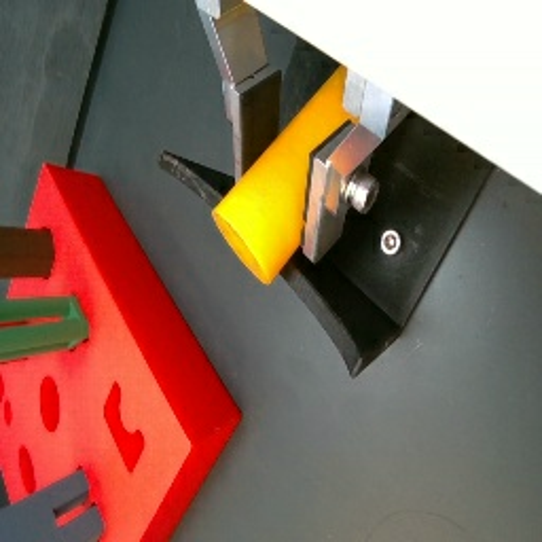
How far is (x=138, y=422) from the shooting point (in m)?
0.214

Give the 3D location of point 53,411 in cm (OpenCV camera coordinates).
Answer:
(-18.9, 9.3, 29.4)

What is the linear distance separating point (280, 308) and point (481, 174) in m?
0.121

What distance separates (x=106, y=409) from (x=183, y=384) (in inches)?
2.62

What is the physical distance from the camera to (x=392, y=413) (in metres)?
0.177

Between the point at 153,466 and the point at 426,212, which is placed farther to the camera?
the point at 153,466

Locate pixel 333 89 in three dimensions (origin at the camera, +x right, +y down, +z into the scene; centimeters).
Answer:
(3.0, -6.1, 14.6)

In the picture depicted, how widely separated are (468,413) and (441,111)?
13.4cm

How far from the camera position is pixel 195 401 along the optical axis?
21.2 centimetres

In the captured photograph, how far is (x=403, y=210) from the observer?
0.167 m

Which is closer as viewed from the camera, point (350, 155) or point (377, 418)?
point (350, 155)

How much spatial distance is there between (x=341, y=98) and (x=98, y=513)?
26.1 centimetres

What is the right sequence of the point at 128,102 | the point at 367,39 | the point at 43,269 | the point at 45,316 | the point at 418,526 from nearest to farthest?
1. the point at 367,39
2. the point at 418,526
3. the point at 45,316
4. the point at 43,269
5. the point at 128,102

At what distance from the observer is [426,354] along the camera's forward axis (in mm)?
168

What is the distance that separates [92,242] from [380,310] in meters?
0.211

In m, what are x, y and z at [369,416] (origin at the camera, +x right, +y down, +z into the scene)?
(0.058, 0.060, 0.184)

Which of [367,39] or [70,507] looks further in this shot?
[70,507]

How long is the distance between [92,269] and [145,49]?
152 millimetres

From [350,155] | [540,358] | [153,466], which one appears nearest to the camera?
[350,155]

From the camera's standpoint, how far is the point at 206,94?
247mm

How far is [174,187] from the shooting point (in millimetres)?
266

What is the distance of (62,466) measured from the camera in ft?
0.874

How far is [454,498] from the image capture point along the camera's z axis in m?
0.161
